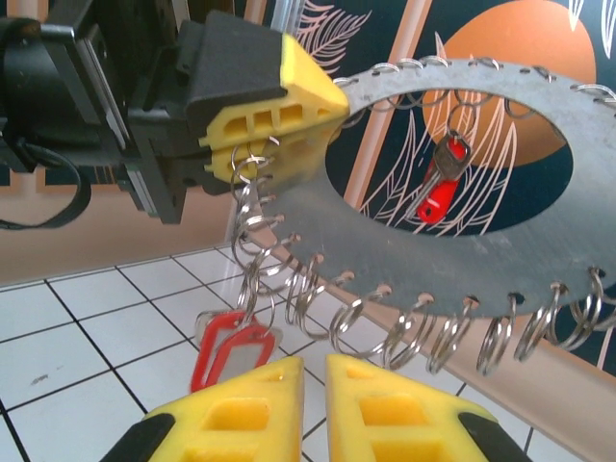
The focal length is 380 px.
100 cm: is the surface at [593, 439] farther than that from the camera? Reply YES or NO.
NO.
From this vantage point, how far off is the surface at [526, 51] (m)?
I'd say 0.516 m.
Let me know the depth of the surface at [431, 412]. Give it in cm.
It's about 6.4 cm away.
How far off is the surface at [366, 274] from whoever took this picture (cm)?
Approximately 10.8 cm.
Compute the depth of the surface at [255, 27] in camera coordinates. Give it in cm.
15.7 cm, roughly.
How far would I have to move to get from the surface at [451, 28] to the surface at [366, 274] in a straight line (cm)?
Around 60.3 cm, point to point.
